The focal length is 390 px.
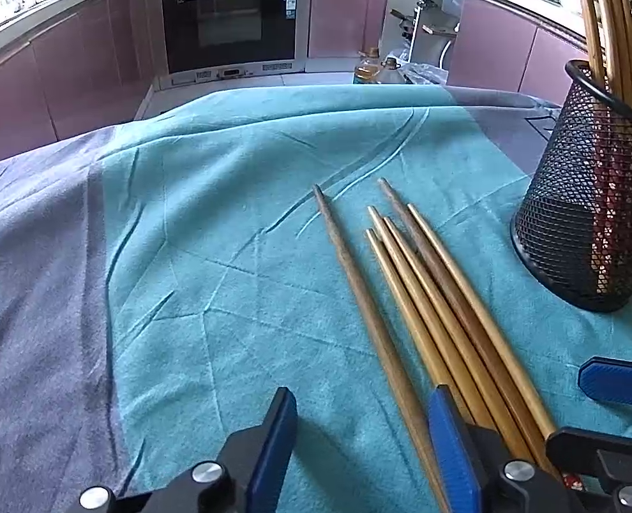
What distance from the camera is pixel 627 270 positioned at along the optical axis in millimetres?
135

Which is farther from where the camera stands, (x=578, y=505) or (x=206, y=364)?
(x=206, y=364)

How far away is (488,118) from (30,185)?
327mm

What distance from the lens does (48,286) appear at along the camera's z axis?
152mm

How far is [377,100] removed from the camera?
0.264 meters

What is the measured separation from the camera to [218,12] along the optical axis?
1828 millimetres

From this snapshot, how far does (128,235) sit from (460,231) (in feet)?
0.525

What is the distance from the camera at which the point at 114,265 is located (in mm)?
162

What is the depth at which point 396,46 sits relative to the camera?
1740 mm

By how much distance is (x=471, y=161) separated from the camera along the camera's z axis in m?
0.232

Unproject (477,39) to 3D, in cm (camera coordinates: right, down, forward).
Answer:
(48.8, -71.5, 105.5)

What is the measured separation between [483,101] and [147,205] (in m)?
0.264

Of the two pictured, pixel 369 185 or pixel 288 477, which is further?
pixel 369 185

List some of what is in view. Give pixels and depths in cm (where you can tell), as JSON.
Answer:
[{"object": "oven", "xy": [230, 14], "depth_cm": 185.8}, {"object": "black mesh holder", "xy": [620, 206]}]

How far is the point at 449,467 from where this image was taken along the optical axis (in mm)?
82

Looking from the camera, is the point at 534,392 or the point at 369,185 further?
the point at 369,185

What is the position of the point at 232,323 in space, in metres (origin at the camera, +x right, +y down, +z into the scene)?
(-0.032, 0.025, 0.144)

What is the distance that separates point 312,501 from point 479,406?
0.208 feet
